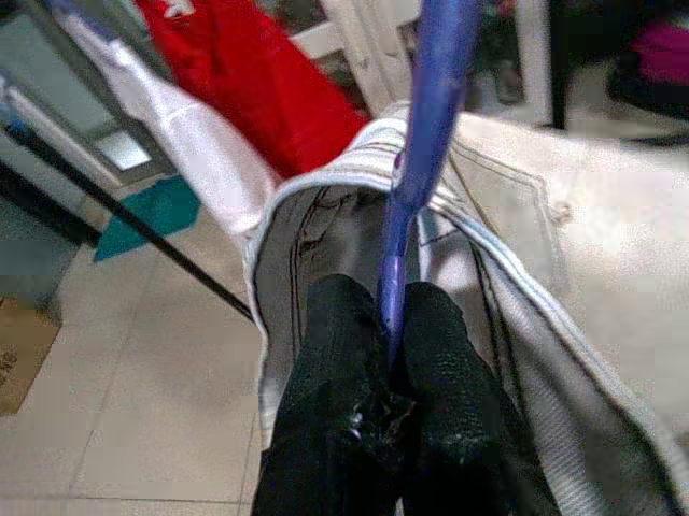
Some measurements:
- How far off is the spot at pixel (457, 326) from whoever took this picture?
A: 10.8 centimetres
B: 5.0 centimetres
C: 3.4 centimetres
D: 7.3 centimetres
- D
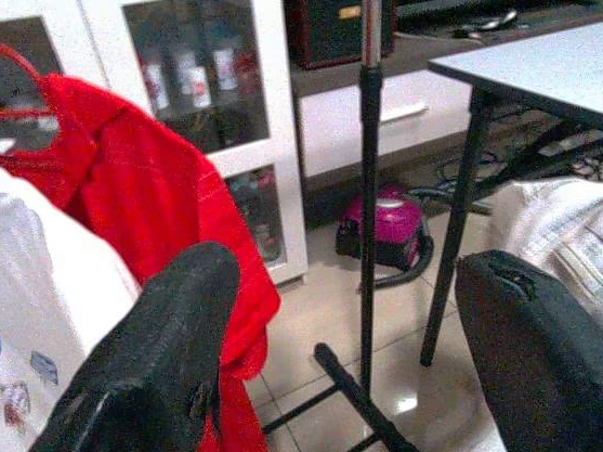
- How far off is the spot at pixel (188, 5) from whoever took this picture?
A: 81.8 centimetres
B: 119.4 centimetres
C: 174.2 centimetres
- A
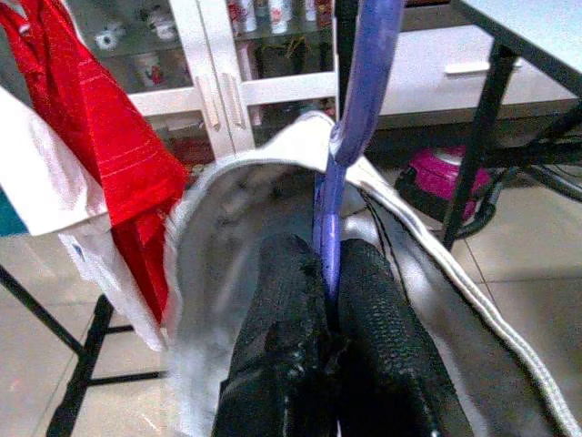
- How far off is the spot at pixel (556, 176) from whoever took this picture?
A: 230.8 centimetres
B: 493.8 centimetres
C: 50.4 centimetres
D: 107.8 centimetres
- D
